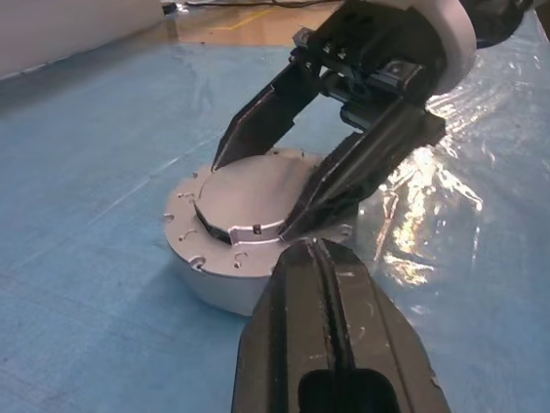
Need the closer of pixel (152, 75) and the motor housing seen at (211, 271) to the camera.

Pretty sure it's the motor housing seen at (211, 271).

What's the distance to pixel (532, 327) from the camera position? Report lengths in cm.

Pixel (532, 327) sits about 14.9 cm away.

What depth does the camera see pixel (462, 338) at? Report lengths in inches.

Maybe 5.8 in.

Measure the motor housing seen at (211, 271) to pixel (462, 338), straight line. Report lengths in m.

Best guess: 0.102 m.

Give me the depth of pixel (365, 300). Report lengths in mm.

Roughly 71 mm from the viewpoint.

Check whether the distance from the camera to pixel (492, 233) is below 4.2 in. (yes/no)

No

